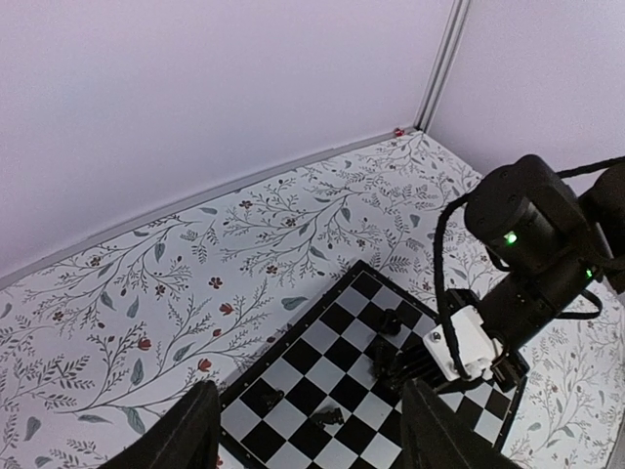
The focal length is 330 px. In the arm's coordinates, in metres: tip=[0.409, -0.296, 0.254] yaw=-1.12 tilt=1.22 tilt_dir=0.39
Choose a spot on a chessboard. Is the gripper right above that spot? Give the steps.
Chessboard: at (309, 407)
Going straight down, the gripper lands at: (272, 458)
Error right in the picture ≈ 0.035 m
Error up in the picture ≈ 0.053 m
Picture right, in the arm's axes = (cos(yaw), sin(yaw)) = (cos(-1.12), sin(-1.12)) = (0.436, -0.900)
Picture up, in the arm's axes = (-sin(yaw), cos(yaw)) = (0.900, 0.436)
Move = error right × picture right + error up × picture up = 0.035 × (0.436, -0.900) + 0.053 × (0.900, 0.436) = (0.063, -0.008) m
Goal = tip + move = (0.409, -0.296) + (0.063, -0.008) = (0.472, -0.304) m
Distance to move = √(0.063² + (-0.008)²) = 0.064 m
Lined up (within 0.02 m)? 0.064 ≥ 0.02, so no
